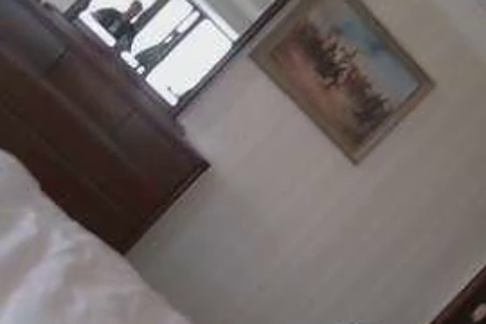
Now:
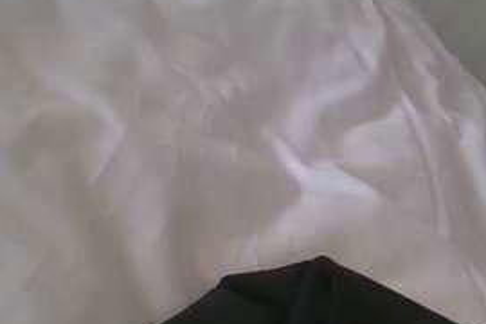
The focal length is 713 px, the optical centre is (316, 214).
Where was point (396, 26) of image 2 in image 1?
out of view
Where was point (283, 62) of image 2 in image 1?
out of view
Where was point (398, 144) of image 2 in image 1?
out of view
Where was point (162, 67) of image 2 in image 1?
out of view
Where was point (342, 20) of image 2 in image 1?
out of view
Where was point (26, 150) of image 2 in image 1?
out of view
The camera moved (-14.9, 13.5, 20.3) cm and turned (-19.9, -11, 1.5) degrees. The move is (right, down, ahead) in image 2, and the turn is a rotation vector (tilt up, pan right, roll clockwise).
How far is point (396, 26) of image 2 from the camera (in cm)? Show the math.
Match in image 1: out of view, so can't triangulate
Depth by eye ~ 113.3 cm
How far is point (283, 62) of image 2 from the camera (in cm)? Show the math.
Match in image 1: out of view, so can't triangulate
Depth by eye ~ 52.4 cm
